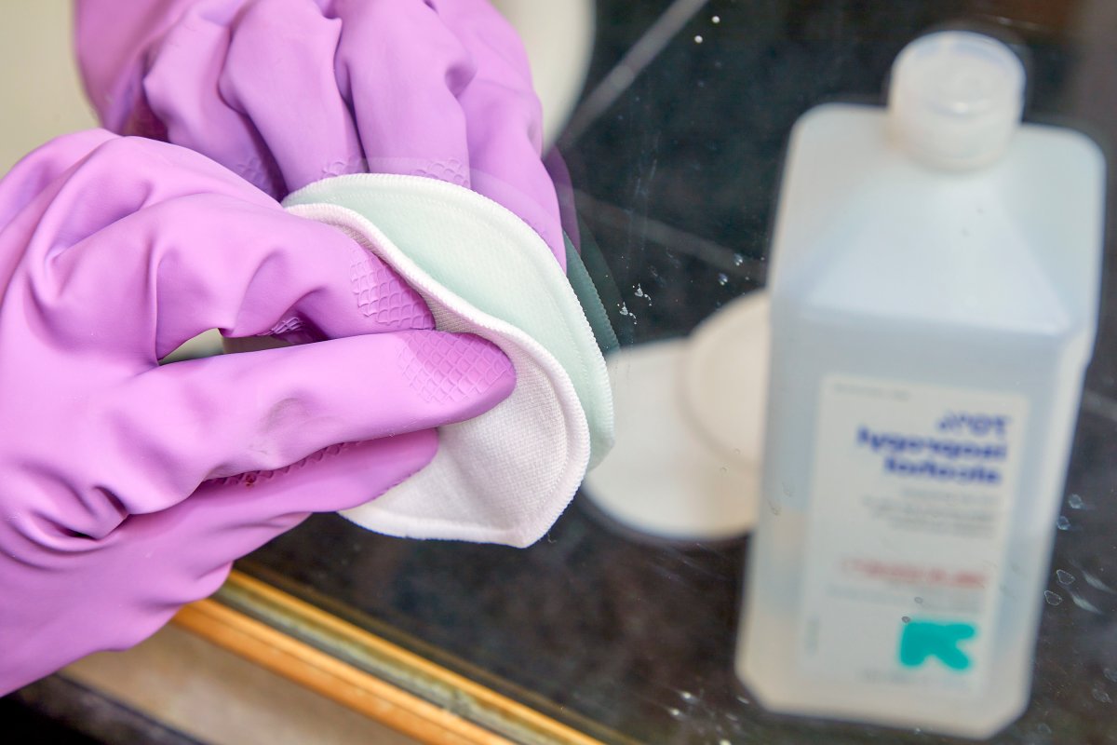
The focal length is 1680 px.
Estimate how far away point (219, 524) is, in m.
0.35
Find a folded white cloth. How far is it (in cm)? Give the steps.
Position in the image: (504, 312)
Edge pixels: (421, 178), (538, 536)
Size in the image = √((538 - 421)² + (536 - 178)²) = 377 px
Physical size ≈ 7.8 cm
Depth = focal length · physical size / size in the image = 1680 · 7.8 / 377 = 34.8 cm
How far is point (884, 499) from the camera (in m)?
0.41
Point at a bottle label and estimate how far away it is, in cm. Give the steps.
Position in the image: (907, 532)
Edge pixels: (889, 684), (925, 386)
Size in the image = √((925 - 889)² + (684 - 386)²) = 300 px
Physical size ≈ 7.3 cm
Depth = focal length · physical size / size in the image = 1680 · 7.3 / 300 = 40.9 cm
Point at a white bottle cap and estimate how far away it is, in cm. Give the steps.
Position in the image: (956, 99)
Edge pixels: (912, 153), (1000, 43)
Size in the image = √((1000 - 912)² + (153 - 43)²) = 141 px
Physical size ≈ 3.3 cm
Depth = focal length · physical size / size in the image = 1680 · 3.3 / 141 = 39.3 cm
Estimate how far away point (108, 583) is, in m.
0.35
